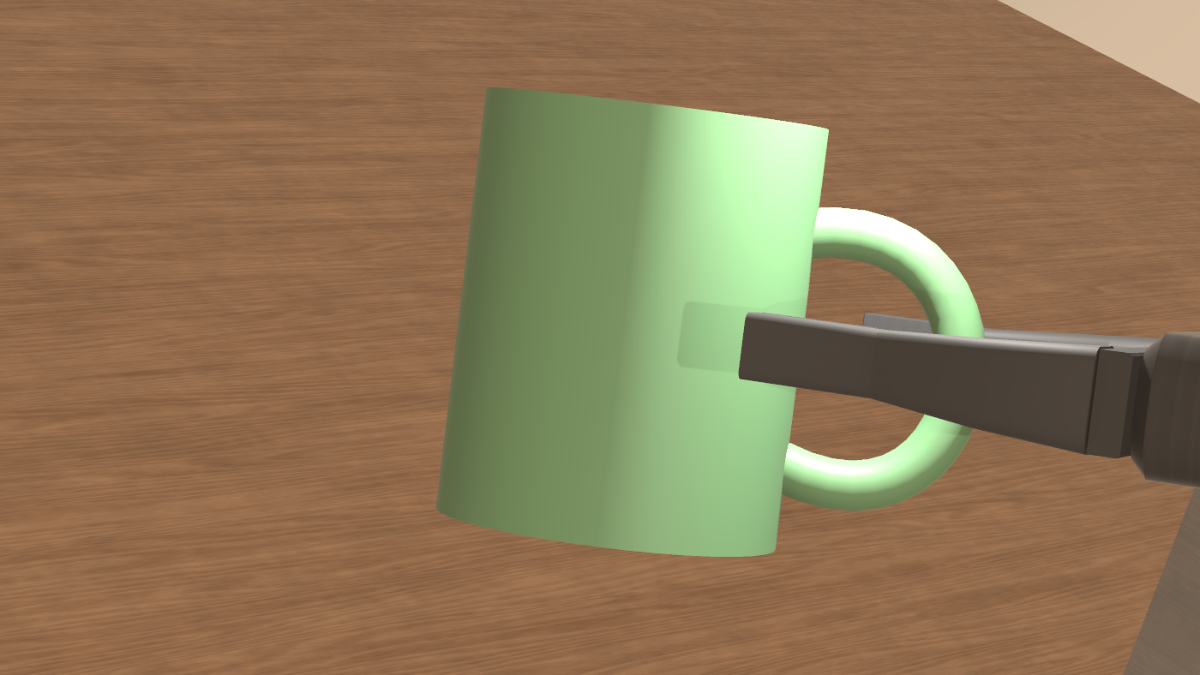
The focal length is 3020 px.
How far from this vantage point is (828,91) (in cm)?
471.9

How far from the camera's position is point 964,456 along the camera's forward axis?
3448 mm

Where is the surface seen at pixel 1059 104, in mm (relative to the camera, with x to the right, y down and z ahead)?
(766, -389, 5036)

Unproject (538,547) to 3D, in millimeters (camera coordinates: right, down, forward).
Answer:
(-59, 204, 2923)

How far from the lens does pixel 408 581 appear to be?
2.78m

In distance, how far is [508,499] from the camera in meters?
0.57

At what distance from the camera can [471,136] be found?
158.59 inches

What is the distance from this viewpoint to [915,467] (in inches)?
23.24

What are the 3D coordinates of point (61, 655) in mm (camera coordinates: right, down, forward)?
(-443, 262, 2487)

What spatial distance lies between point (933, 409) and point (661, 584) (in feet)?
7.92

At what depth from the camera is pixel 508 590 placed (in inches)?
111.04

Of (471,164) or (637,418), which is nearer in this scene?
(637,418)

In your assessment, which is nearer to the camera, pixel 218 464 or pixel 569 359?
pixel 569 359

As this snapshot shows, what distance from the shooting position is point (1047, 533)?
330.6cm

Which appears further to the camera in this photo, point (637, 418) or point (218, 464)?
point (218, 464)

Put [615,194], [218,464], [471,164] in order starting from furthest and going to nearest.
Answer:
[471,164] → [218,464] → [615,194]

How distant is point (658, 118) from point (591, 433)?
2.37 inches

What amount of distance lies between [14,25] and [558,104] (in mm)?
3473

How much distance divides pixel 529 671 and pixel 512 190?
2136 mm

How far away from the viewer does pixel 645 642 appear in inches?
110.23

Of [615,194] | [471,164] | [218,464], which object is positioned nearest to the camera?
[615,194]

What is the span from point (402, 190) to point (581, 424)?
3209mm

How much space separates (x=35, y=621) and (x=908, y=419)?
4.241ft
